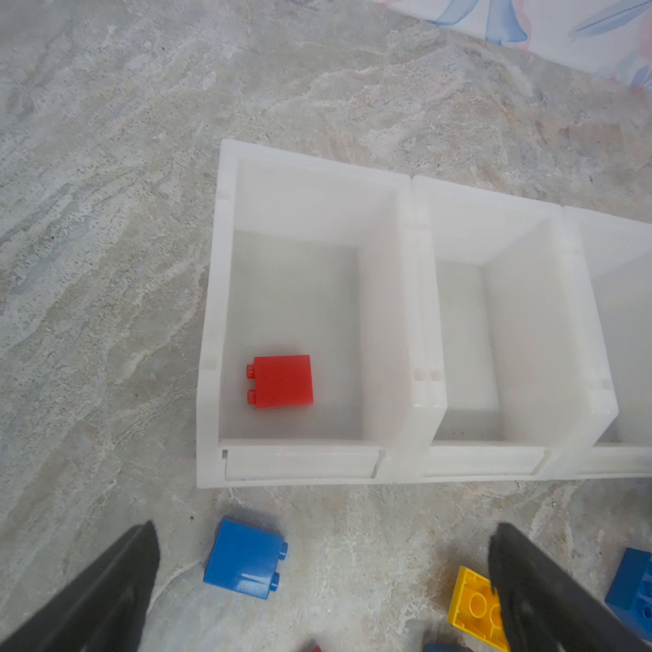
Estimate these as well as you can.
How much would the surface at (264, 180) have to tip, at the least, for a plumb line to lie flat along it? 0°
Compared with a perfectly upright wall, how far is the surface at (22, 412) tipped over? 90°
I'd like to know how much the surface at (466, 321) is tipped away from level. 4°
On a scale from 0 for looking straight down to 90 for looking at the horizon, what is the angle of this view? 23°
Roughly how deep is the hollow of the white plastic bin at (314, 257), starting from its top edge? 3.0in
